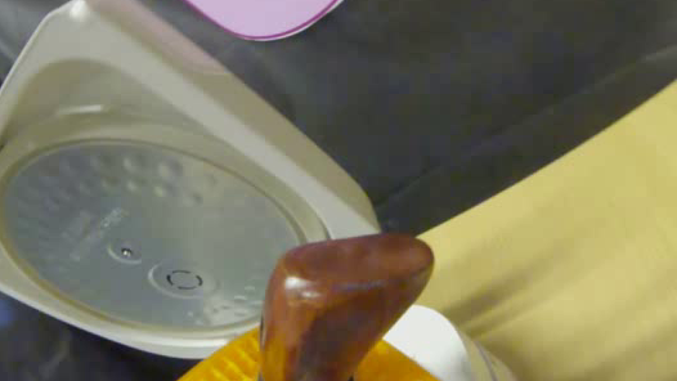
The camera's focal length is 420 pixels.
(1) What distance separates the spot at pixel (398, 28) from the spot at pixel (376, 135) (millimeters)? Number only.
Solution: 176
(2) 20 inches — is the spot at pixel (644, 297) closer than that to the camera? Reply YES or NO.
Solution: YES
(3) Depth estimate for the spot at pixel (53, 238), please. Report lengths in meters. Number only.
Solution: 0.186
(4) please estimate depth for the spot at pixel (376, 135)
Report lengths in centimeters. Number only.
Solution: 57.7
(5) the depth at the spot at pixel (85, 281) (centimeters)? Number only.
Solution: 21.2
